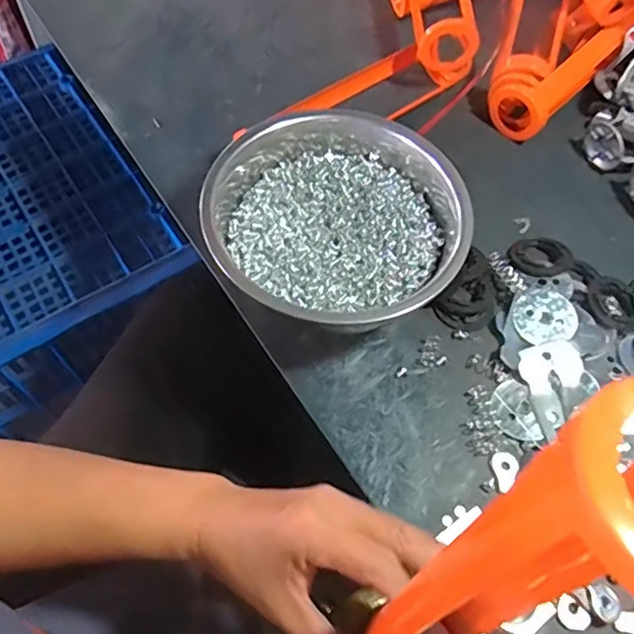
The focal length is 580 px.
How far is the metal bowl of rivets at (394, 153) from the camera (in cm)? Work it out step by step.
Edges: (199, 219), (473, 219)
True size ≈ 20.6 cm
Apparent size = 473 - 199 = 274 px
Depth = focal length · true size / apparent size = 580 · 20.6 / 274 = 43.6 cm
